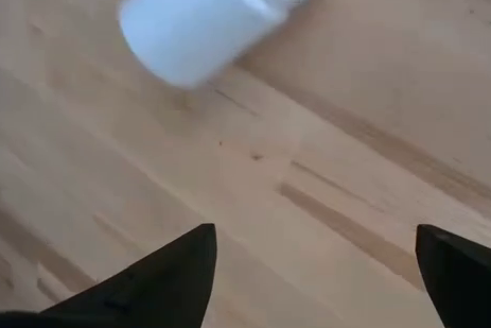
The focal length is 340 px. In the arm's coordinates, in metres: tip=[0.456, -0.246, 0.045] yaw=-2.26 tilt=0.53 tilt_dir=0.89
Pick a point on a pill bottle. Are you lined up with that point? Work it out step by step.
Pill bottle: at (204, 30)
Spot straight below the gripper: (365, 192)
Error right in the image ≈ -0.048 m
Error up in the image ≈ 0.061 m
Image right, in the arm's axes = (cos(yaw), sin(yaw)) = (cos(-2.26), sin(-2.26)) = (-0.636, -0.772)
Image up, in the arm's axes = (-sin(yaw), cos(yaw)) = (0.772, -0.636)
Move = error right * image right + error up * image up = -0.048 * (-0.636, -0.772) + 0.061 * (0.772, -0.636) = (0.078, -0.002) m
Target = tip + move = (0.456, -0.246) + (0.078, -0.002) = (0.534, -0.248) m
Length of the move = sqrt(0.078^2 + (-0.002)^2) = 0.078 m
Lined up (within 0.02 m)? 0.078 >= 0.02, so no
